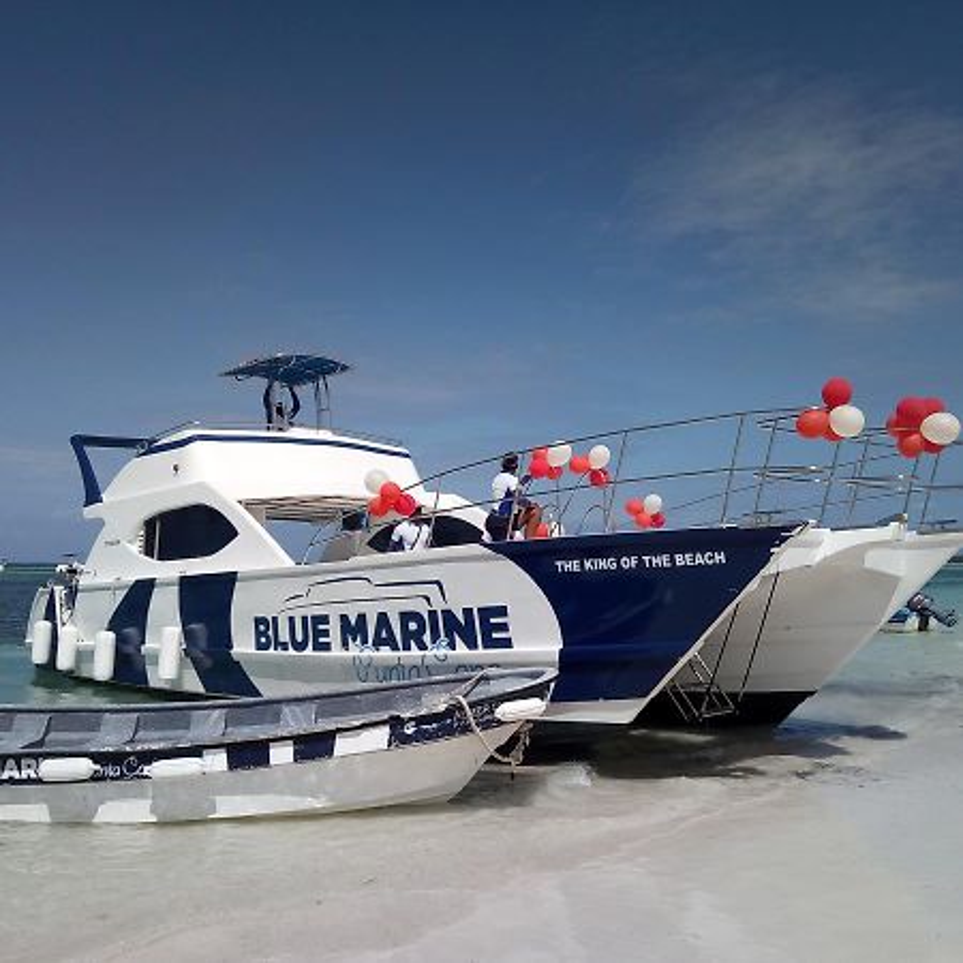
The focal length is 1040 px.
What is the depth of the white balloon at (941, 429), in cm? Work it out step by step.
Edges: (919, 429), (962, 429)
True size ≈ 34.4 cm
Size in the image = 962 − 919 = 43 px
Depth = focal length × true size / size in the image = 1040 × 34.4 / 43 = 832.0 cm
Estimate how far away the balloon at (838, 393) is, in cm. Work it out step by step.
Edges: (833, 376), (833, 409)
True size ≈ 25.4 cm
Size in the image = 409 − 376 = 33 px
Depth = focal length × true size / size in the image = 1040 × 25.4 / 33 = 800.5 cm
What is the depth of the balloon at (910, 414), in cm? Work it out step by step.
Edges: (910, 396), (910, 428)
True size ≈ 26.2 cm
Size in the image = 428 − 396 = 32 px
Depth = focal length × true size / size in the image = 1040 × 26.2 / 32 = 851.5 cm
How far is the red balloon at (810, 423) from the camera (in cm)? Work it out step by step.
Edges: (795, 423), (828, 423)
True size ≈ 26.8 cm
Size in the image = 828 − 795 = 33 px
Depth = focal length × true size / size in the image = 1040 × 26.8 / 33 = 844.6 cm
